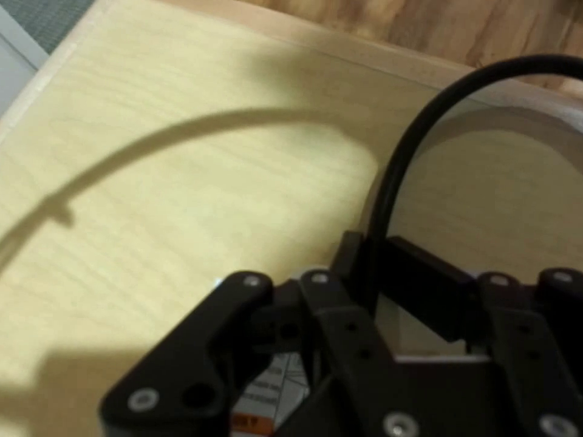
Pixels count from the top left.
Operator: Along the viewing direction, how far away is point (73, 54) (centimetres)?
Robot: 24.2 cm from the camera.
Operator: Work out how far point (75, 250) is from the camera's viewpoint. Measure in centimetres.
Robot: Around 19.6 cm.
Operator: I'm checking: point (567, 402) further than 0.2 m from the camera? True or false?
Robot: false
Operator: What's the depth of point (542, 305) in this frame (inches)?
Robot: 4.6 in.
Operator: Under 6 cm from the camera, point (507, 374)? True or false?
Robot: false
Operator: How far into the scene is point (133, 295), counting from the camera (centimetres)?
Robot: I'd estimate 18.4 cm.
